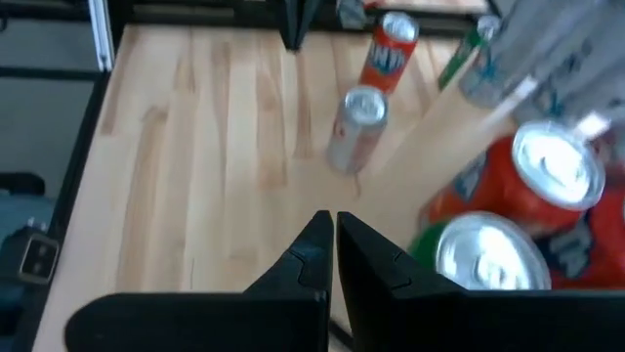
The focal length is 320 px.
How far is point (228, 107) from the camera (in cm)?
50.4
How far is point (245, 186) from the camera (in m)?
0.44
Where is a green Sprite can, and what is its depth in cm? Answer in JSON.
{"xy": [474, 247], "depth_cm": 14.9}
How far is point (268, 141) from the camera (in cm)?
48.3
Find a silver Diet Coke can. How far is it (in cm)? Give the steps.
Location: (361, 121)
Opposite edges: (335, 118), (378, 139)
Size in the image = sqrt((378 - 335)^2 + (139 - 118)^2) = 48 px
Real size ≈ 5.9 cm
Distance = focal length * real size / size in the image = 320 * 5.9 / 48 = 39.3 cm
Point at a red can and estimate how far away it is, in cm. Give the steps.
Location: (395, 34)
Opposite edges: (371, 45), (408, 58)
Size in the image = sqrt((408 - 371)^2 + (58 - 45)^2) = 39 px
Real size ≈ 5.8 cm
Distance = focal length * real size / size in the image = 320 * 5.8 / 39 = 47.6 cm
